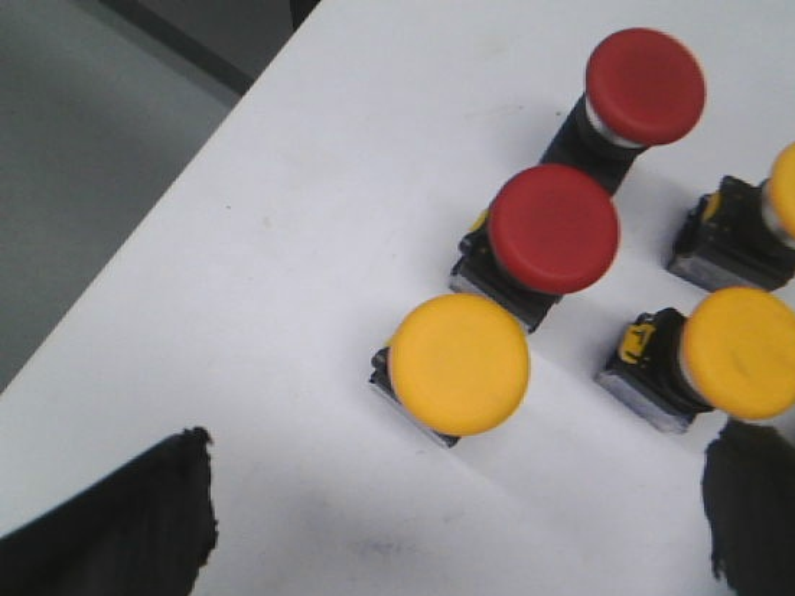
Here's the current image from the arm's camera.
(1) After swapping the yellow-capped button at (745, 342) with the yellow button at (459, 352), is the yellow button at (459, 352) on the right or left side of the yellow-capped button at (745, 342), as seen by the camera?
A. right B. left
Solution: A
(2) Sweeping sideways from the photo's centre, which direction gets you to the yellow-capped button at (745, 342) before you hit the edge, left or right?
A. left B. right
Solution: B
